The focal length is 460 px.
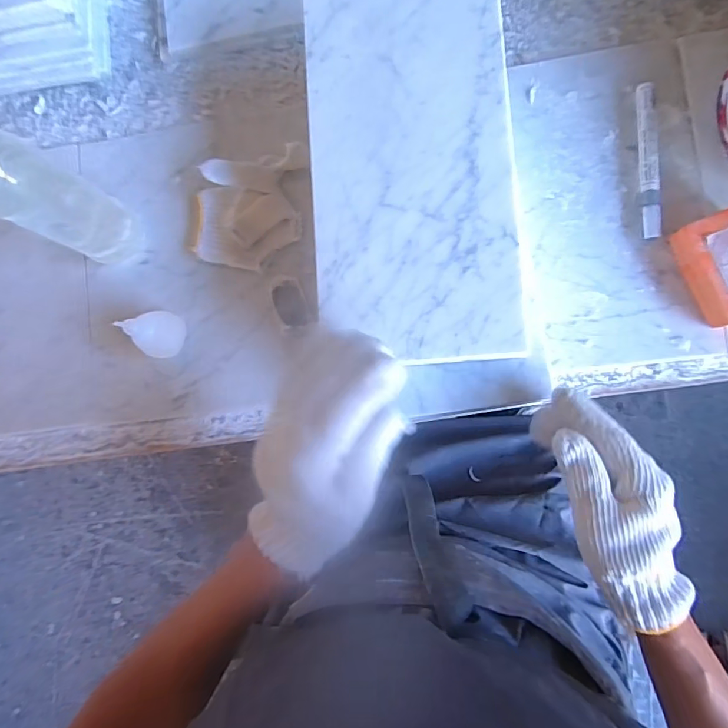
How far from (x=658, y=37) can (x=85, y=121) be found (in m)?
0.608

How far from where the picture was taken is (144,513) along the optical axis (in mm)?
1307

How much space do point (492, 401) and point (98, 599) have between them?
1411 mm

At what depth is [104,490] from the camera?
1328 millimetres

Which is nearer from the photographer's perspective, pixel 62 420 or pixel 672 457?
pixel 62 420

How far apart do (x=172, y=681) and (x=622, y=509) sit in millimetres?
319

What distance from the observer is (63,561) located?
1.310 metres

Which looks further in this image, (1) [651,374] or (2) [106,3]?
(2) [106,3]

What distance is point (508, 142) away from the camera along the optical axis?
1.151 feet

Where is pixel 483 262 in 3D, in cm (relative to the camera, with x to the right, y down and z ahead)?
(8.6, -7.3, 33.5)

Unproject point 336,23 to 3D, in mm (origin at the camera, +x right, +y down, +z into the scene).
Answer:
(-22, -269, 366)

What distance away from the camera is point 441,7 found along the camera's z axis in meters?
0.355

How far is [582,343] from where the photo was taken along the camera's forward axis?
429mm

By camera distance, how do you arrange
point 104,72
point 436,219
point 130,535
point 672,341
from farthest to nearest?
point 130,535, point 104,72, point 672,341, point 436,219

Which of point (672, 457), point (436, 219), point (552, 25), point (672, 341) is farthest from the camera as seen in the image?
point (672, 457)

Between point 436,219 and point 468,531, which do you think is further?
point 468,531

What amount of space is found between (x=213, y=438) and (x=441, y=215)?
31.3 cm

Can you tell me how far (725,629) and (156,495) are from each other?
1.413 meters

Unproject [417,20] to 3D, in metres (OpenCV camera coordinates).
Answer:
(0.042, -0.264, 0.357)

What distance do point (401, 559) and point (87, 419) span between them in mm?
354

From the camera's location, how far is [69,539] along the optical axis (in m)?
1.323

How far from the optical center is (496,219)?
0.338 m

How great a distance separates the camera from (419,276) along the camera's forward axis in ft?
1.119
